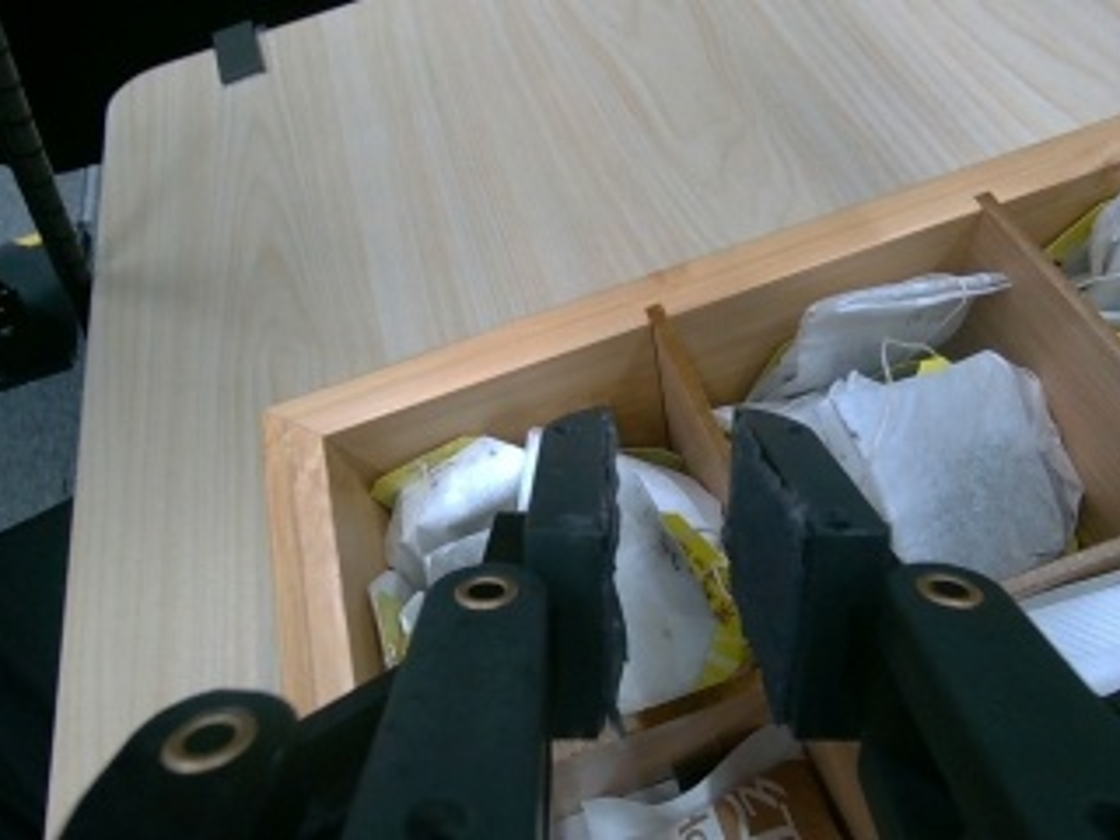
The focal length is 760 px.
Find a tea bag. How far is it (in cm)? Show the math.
Position in the image: (908, 313)
Edge pixels: (771, 364), (1005, 280)
Apparent size = sqrt((1005 - 771)**2 + (364 - 280)**2) = 249 px
Physical size ~ 4.7 cm
Depth = focal length * physical size / apparent size = 760 * 4.7 / 249 = 14.3 cm
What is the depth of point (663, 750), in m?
0.128
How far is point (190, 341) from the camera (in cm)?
26.7
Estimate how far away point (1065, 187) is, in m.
0.150
